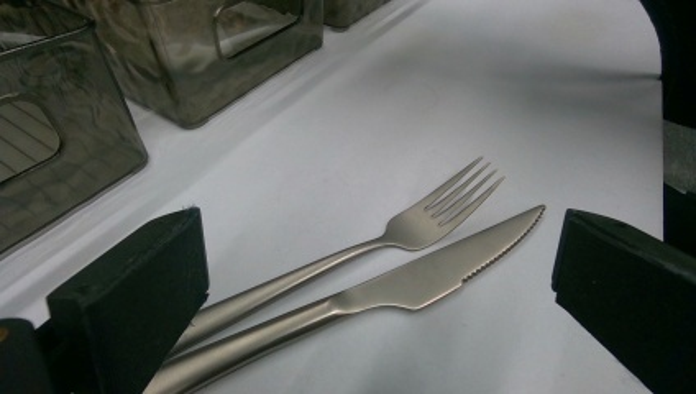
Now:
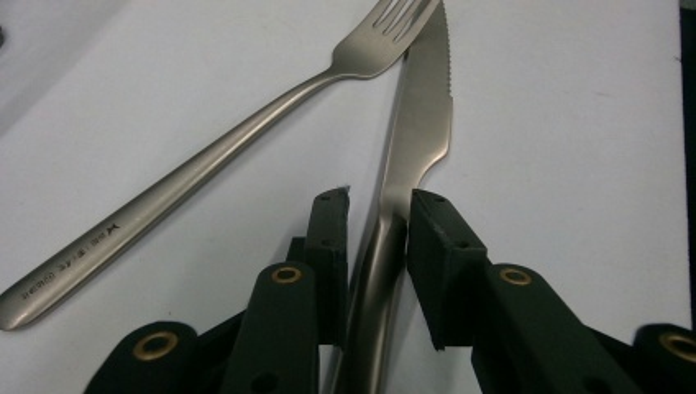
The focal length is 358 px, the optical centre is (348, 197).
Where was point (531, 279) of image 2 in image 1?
on the gripper
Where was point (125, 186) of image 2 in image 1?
hidden
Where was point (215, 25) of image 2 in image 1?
[302, 186]
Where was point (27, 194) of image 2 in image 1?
hidden
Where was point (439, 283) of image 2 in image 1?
on the gripper
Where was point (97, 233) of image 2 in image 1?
hidden
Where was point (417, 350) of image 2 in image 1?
out of view
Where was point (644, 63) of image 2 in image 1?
hidden
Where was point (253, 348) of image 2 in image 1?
on the gripper
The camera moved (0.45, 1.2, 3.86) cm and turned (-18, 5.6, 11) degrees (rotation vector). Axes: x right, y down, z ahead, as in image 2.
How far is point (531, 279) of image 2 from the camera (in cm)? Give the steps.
Same point in image 1: it moves with the camera, so can't triangulate
Estimated depth ≈ 6.7 cm
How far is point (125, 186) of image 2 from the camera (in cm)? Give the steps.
Same point in image 1: hidden, so can't triangulate
Estimated depth ≈ 11.9 cm
